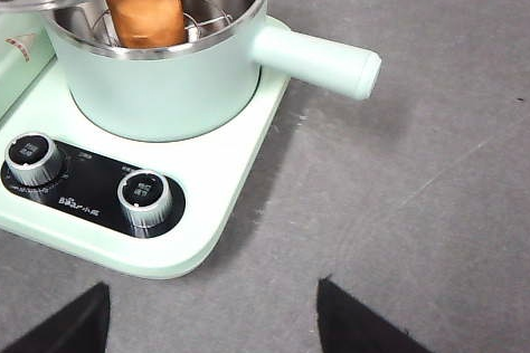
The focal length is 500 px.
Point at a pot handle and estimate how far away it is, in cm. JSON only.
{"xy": [343, 69], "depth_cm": 31.6}
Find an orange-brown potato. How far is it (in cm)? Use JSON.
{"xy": [145, 8], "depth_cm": 33.2}
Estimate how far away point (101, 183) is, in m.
0.346
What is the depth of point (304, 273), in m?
0.365
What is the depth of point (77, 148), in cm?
36.4
